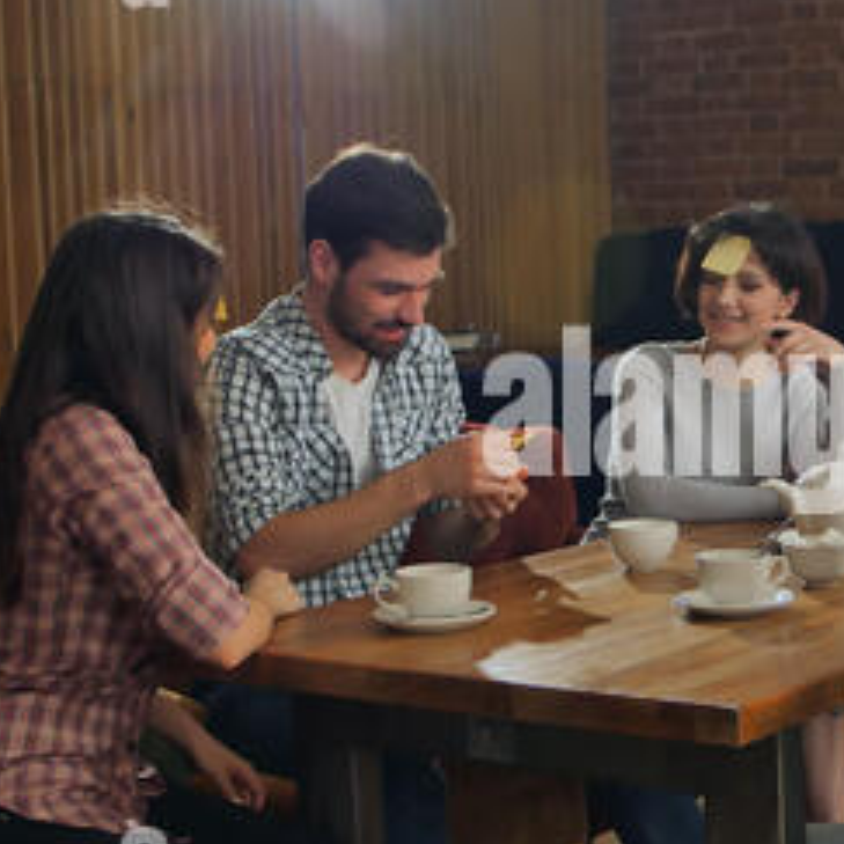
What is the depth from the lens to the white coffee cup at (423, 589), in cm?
203.9
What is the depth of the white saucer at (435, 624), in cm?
203.1
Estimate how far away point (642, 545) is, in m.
2.357
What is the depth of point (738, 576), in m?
2.086
